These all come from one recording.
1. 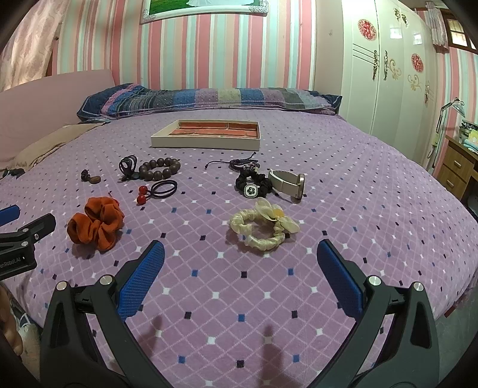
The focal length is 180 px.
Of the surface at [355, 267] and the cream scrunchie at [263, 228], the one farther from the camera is the cream scrunchie at [263, 228].
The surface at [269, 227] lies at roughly 23.9cm from the camera.
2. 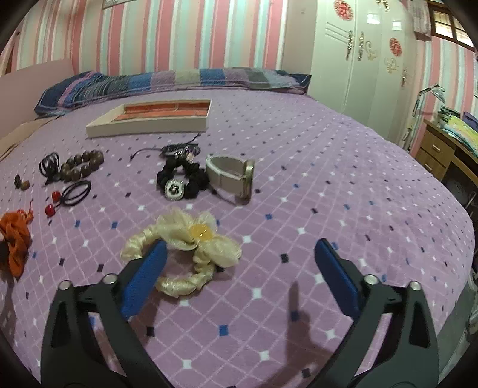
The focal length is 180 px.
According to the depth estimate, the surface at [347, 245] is 15.6cm from the camera.
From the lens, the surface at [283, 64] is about 151.4cm away.
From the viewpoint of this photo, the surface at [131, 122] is 35.4cm away.
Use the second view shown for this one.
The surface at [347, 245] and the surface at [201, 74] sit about 123.4cm from each other.
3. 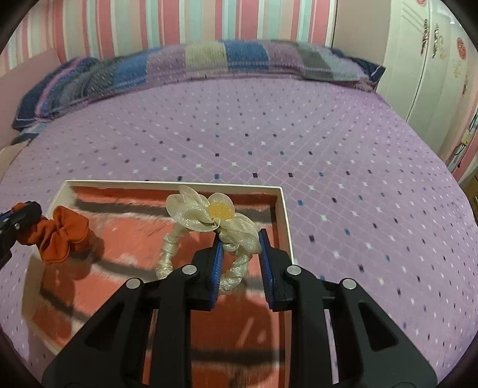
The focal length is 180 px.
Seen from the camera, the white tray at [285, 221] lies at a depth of 17.8cm.
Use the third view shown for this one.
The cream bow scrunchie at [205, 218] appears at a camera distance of 10.2cm.
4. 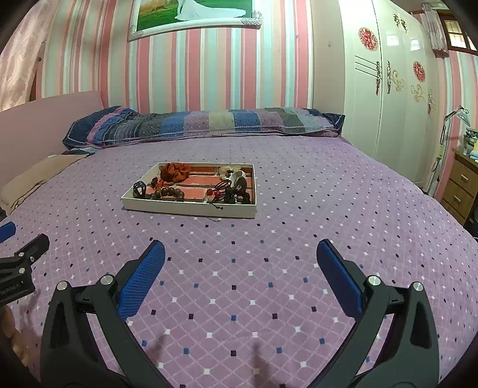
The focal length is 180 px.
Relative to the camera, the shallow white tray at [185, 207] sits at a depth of 39.1cm.
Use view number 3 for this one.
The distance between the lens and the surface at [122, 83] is 55.7cm.
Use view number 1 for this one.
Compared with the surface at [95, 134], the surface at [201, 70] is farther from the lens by 83.4cm.
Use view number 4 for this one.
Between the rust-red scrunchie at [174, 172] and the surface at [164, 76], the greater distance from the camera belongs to the surface at [164, 76].
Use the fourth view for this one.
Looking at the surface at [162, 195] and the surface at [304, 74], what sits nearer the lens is the surface at [162, 195].
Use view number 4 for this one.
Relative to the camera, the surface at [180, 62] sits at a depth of 141.1cm.
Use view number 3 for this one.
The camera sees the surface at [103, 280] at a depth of 15.0cm.
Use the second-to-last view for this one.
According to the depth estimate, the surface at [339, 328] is 4.6cm from the camera.
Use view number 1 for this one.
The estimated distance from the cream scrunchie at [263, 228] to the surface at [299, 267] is 7.0cm.
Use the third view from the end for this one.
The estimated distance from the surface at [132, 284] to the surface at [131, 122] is 40.6cm.
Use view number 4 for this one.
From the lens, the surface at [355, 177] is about 57.4cm away.
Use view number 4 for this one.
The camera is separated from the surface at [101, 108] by 144.5cm.
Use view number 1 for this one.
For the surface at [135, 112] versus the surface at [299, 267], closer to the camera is the surface at [299, 267].
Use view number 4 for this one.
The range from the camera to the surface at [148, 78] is 144.7cm.
